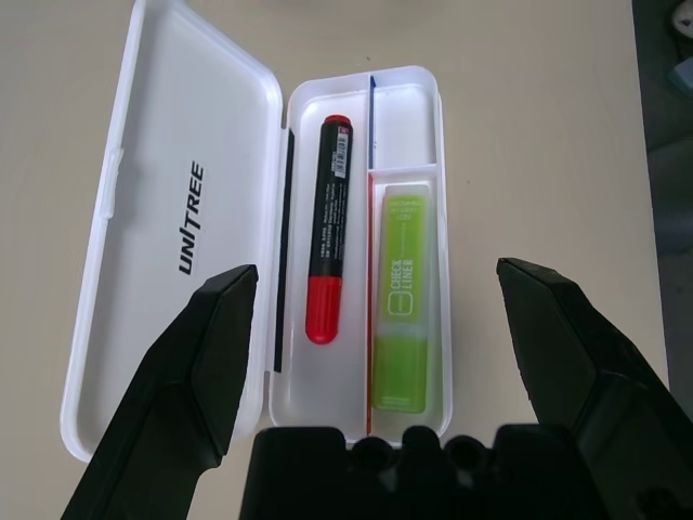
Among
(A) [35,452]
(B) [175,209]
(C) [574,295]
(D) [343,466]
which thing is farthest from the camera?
(A) [35,452]

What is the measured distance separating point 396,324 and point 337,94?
14.1 centimetres

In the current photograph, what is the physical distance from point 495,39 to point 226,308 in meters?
0.233

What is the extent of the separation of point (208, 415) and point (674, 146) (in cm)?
43.8

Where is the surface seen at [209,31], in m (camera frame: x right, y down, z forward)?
(-0.068, -0.114, 0.210)

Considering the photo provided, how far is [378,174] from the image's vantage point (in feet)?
0.766

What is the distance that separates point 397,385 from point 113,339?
0.121 m

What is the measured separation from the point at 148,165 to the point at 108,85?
0.171 metres

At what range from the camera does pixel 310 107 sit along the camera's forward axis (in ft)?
0.837

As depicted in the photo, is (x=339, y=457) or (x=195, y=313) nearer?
(x=339, y=457)

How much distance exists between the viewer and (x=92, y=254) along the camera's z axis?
158 millimetres

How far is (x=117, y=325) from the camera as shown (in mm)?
163

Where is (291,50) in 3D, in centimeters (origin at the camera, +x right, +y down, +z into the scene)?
(-3.5, -13.8, 27.7)

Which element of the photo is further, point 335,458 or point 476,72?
point 476,72

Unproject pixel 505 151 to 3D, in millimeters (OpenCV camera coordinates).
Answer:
(85, -59, 228)

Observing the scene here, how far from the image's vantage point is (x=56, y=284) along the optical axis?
0.268 metres

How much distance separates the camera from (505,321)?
20.5 cm

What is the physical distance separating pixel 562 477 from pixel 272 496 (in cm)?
3.9

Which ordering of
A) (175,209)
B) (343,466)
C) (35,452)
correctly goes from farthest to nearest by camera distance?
(35,452) > (175,209) > (343,466)

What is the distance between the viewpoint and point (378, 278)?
0.215 meters

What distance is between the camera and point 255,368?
0.214 metres

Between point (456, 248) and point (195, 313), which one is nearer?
point (195, 313)

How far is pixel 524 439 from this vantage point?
62 millimetres
